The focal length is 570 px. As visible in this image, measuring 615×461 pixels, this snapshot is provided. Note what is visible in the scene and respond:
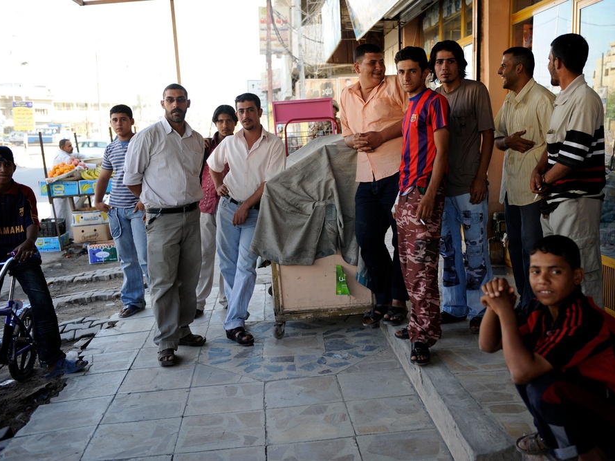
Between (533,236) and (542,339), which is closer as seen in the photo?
(542,339)

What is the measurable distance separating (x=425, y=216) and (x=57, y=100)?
183ft

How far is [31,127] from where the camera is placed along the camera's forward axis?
14.3 meters

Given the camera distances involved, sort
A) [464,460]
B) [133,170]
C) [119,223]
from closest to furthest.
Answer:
[464,460]
[133,170]
[119,223]

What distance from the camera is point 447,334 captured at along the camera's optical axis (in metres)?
4.19

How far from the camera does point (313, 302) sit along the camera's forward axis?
190 inches

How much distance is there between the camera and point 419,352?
366 centimetres

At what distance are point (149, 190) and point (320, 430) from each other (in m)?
2.26

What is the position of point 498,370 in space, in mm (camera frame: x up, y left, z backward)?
(-870, -1189, -3561)

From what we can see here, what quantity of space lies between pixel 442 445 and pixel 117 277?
6240mm

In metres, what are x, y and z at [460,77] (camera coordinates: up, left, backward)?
(1.06, -1.06, -3.96)

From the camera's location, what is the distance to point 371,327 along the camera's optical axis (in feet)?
16.0

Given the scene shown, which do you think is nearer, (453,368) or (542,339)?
(542,339)

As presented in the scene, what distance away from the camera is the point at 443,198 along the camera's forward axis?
3594 millimetres

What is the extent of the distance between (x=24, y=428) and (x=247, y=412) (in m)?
1.39

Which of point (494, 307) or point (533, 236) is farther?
point (533, 236)

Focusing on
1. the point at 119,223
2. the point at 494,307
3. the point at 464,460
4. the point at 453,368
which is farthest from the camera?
the point at 119,223

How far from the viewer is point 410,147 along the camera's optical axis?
141 inches

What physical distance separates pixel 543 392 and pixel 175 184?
3136 mm

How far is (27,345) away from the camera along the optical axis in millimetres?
4451

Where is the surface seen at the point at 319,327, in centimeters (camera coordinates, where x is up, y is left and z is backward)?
(-87, -11, -511)

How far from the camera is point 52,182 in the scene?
10.4 meters

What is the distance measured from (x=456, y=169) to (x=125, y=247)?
11.9ft
